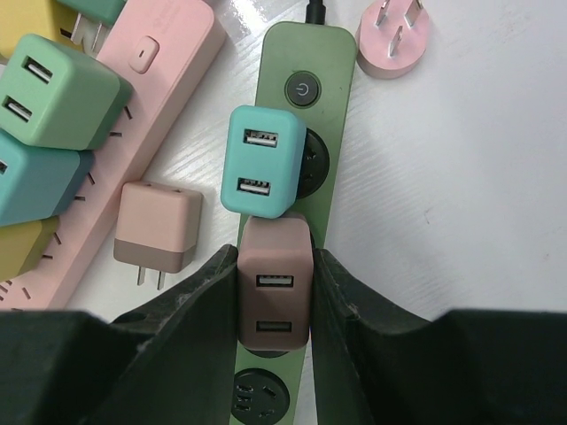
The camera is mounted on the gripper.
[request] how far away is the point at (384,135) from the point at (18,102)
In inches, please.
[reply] The distance separating the point at (18,102) and the point at (384,135) is roughly 6.8 in.
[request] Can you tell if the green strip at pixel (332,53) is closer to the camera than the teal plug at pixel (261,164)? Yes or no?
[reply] No
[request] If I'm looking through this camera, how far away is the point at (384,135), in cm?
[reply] The point at (384,135) appears at a camera distance of 19.4 cm.
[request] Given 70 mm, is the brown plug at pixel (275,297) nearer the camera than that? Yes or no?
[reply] No
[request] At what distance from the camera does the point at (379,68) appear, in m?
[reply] From the viewpoint of this photo, the point at (379,68) is 0.174 m away.
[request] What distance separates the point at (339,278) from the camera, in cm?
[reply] The camera sees the point at (339,278) at a depth of 10.2 cm.
